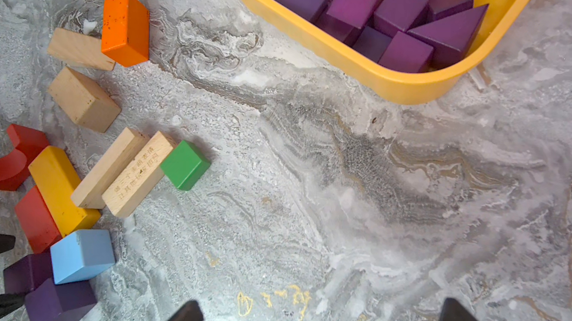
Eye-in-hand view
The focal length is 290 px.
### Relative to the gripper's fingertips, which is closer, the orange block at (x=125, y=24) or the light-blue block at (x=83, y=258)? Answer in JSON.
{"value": "light-blue block"}

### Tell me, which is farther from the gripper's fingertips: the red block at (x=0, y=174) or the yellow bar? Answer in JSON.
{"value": "red block"}

